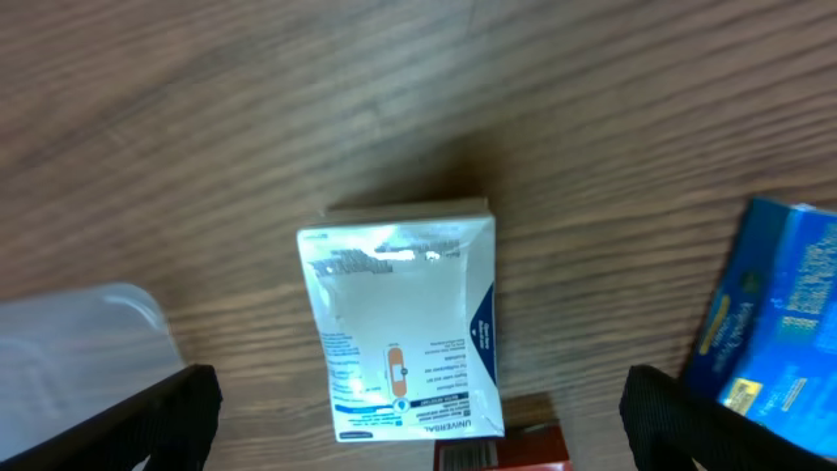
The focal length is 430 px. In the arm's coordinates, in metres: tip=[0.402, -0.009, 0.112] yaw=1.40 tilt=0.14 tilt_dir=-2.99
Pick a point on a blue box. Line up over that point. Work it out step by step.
Blue box: pixel (763, 366)
Where the gripper would land: (424, 260)
Gap right in the image: about 0.148 m
Gap up in the image: about -0.047 m
Image right, in the arm's axes = (cos(yaw), sin(yaw)) = (cos(1.40), sin(1.40)) = (0.170, 0.985)
Image up, in the arm's axes = (-sin(yaw), cos(yaw)) = (-0.985, 0.170)
Move = gap right * image right + gap up * image up = 0.148 * (0.170, 0.985) + (-0.047) * (-0.985, 0.170) = (0.071, 0.138) m
Target = tip + move = (0.402, -0.009) + (0.071, 0.138) = (0.473, 0.129) m
Distance to move = sqrt(0.071^2 + 0.138^2) = 0.155 m
Lined up before moving (within 0.02 m)? 0.155 >= 0.02, so no
